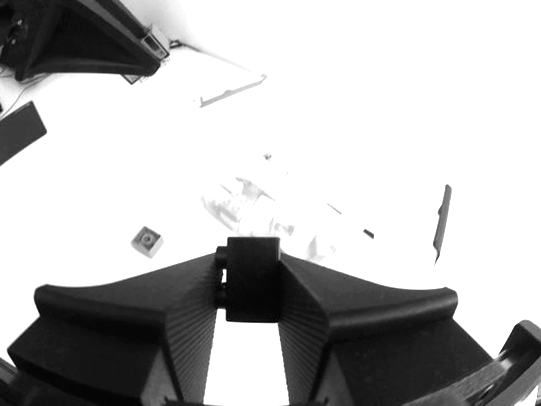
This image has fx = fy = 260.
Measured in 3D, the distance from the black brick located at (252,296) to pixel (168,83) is 66 centimetres.
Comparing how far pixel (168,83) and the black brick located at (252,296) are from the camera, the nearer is the black brick located at (252,296).
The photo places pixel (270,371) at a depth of 25 centimetres.
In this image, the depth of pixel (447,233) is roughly 45 centimetres.
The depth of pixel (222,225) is 36 centimetres.
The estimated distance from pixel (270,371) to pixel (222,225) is 21 centimetres.
